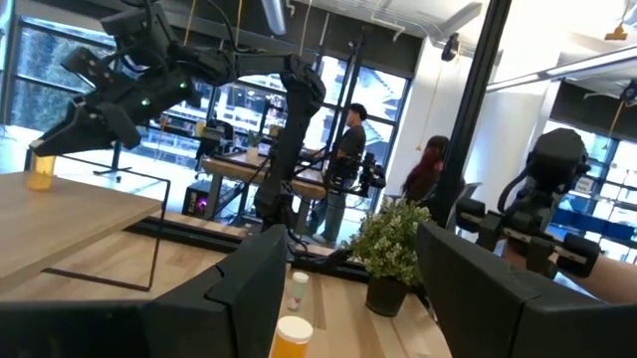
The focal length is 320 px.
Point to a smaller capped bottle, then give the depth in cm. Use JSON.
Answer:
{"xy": [298, 289], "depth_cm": 55.4}

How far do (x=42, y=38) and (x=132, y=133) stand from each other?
4754mm

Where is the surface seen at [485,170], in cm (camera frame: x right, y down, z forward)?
(207.1, -14.6, 406.7)

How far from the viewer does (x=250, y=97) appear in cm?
381.9

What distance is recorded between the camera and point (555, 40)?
3.238m

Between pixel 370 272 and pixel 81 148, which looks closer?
pixel 81 148

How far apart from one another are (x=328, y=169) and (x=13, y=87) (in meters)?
3.995

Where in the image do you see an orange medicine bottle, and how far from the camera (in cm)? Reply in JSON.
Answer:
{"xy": [41, 171], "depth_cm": 40.7}

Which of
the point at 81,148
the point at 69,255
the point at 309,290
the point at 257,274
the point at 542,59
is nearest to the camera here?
the point at 257,274

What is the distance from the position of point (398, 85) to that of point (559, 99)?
1.939m

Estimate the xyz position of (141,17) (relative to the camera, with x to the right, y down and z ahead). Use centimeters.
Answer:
(-23.0, -21.1, 40.8)

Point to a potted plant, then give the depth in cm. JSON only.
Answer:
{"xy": [391, 244], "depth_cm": 55.9}

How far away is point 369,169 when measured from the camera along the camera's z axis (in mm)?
2200

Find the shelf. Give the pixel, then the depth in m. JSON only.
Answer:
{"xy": [69, 215], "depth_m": 0.350}

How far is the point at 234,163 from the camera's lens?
2.125 metres

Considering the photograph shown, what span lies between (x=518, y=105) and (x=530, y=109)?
13.9 cm

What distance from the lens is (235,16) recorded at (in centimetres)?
381.9

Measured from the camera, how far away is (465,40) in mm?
4015

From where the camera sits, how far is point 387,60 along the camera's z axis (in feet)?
13.379

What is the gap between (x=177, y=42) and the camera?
453 mm

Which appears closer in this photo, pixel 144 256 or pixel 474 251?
pixel 474 251
